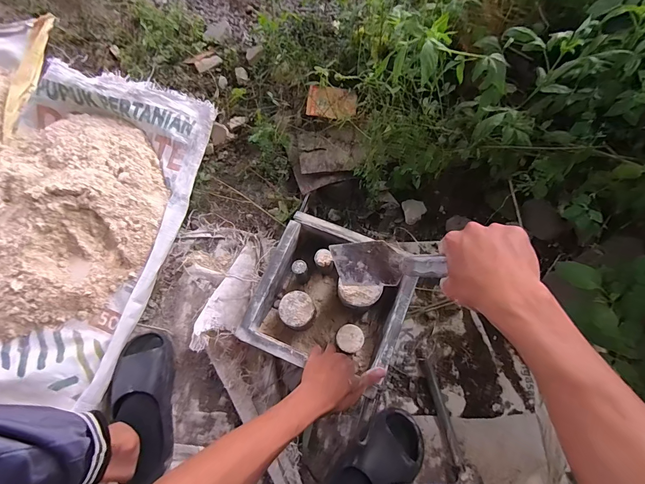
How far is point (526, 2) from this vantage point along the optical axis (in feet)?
2.114

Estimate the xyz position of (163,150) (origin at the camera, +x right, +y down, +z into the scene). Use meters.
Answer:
(-0.378, -0.217, 0.790)

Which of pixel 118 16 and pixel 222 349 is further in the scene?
pixel 118 16

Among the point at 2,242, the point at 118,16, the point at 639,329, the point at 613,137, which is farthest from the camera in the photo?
the point at 118,16

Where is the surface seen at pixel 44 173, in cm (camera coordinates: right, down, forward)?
(-62.6, -15.5, 74.9)

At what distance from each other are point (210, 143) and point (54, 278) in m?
0.441

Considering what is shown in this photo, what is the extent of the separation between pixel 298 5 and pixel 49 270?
877 mm

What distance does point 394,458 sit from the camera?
0.546 m

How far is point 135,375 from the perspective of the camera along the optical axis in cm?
60.1

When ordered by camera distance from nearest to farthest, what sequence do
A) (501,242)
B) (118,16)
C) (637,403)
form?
1. (637,403)
2. (501,242)
3. (118,16)

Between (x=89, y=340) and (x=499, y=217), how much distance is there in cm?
87.3

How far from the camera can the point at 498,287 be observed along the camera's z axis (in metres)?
0.278

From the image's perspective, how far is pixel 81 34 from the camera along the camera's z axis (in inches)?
37.09

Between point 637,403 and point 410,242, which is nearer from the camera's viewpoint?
point 637,403

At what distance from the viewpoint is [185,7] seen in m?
0.929

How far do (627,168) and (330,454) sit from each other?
2.151ft

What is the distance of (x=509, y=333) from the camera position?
0.863 ft

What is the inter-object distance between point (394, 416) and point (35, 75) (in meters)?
1.194

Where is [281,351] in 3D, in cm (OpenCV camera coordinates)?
(-6.6, 17.4, 52.9)

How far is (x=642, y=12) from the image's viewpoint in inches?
15.61

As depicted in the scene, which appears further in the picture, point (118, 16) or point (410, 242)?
point (118, 16)

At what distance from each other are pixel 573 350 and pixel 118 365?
27.95 inches

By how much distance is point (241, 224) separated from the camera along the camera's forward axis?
741 millimetres
